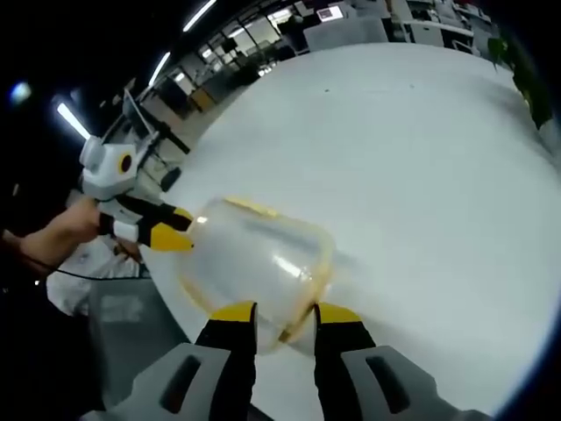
(1) The surface at <401, 175> nearer to the lens than the surface at <148, 97>? Reply YES or NO.
Solution: YES
(2) Range to the surface at <159, 83>? Use centimetres.
Solution: about 318.7 cm
(3) How far does the surface at <295, 203> lie from the point of view of this shot? Use centimetres.
Solution: about 25.1 cm
(4) how far between the surface at <330, 206> and the surface at <401, 175>
Use centimetres.
Solution: about 10.0 cm
